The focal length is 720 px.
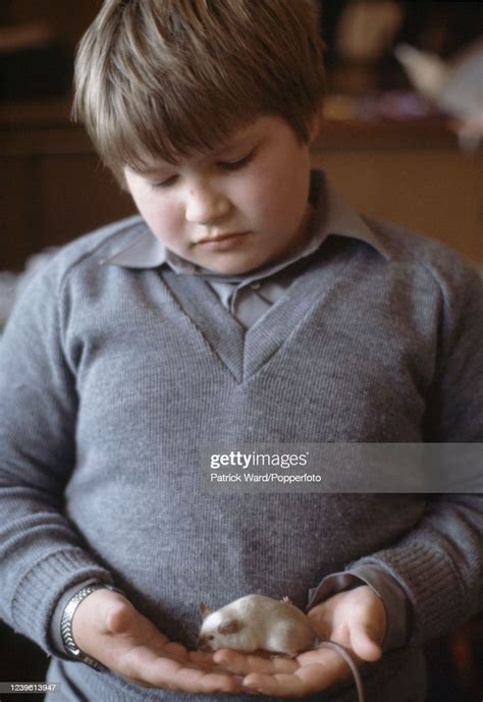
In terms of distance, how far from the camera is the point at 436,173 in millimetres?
1275

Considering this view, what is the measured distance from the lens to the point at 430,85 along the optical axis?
1.26 metres

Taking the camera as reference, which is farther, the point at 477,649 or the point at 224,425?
the point at 477,649

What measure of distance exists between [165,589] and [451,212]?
3.11 feet

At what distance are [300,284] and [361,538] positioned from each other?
0.22 m

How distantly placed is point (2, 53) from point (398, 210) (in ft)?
2.31

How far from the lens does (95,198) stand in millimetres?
1167

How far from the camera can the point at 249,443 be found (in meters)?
0.56

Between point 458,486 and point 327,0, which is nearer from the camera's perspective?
point 458,486

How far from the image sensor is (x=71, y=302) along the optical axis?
2.08 feet

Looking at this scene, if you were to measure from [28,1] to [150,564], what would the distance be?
930 mm

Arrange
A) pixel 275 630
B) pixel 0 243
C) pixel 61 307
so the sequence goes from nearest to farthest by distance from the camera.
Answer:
pixel 275 630 → pixel 61 307 → pixel 0 243

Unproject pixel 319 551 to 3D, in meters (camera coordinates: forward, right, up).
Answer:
(0.56, 0.06, -0.16)

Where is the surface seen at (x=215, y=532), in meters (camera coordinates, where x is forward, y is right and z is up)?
(0.55, -0.02, -0.14)

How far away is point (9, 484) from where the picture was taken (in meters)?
0.62

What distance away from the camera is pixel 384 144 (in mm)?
1249

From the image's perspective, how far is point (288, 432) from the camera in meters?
0.56

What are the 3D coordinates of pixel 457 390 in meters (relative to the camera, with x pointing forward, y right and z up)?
(0.62, 0.19, -0.03)

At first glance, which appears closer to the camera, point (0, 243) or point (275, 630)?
point (275, 630)

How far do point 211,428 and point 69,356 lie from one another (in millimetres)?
151

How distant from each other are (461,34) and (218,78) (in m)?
0.85

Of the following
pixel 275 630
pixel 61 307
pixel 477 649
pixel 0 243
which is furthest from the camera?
pixel 0 243

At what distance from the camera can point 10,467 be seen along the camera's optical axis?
2.06 ft
